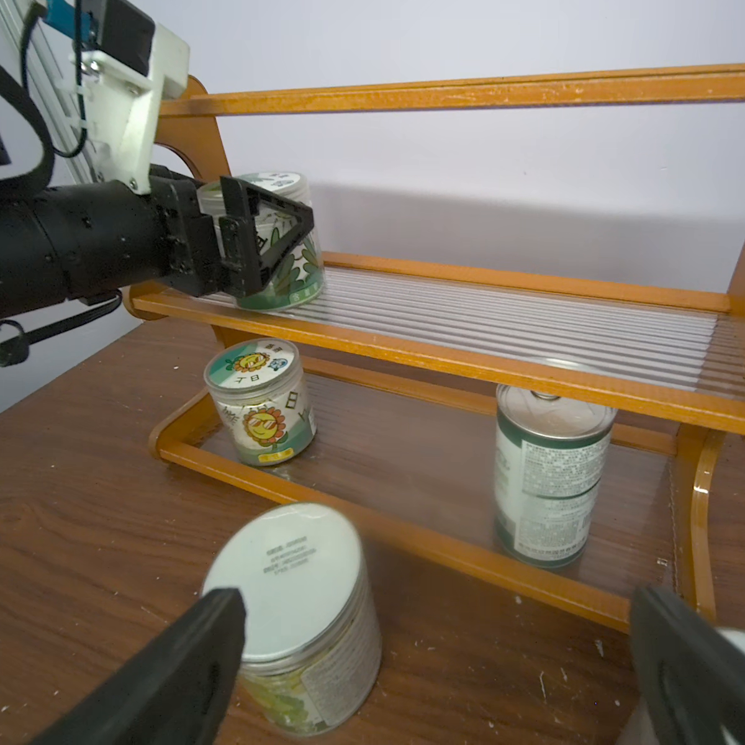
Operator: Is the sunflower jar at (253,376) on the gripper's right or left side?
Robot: left
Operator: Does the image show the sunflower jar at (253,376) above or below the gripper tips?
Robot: The sunflower jar at (253,376) appears above the gripper tips in the image.
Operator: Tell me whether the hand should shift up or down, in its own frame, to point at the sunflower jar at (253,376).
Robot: Move the gripper down.
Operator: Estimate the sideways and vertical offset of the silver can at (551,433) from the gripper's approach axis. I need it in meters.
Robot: The gripper should go 0.078 meters to the right and 0.053 meters down.
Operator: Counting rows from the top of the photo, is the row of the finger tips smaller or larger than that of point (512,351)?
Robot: The row number is larger for the finger tips.
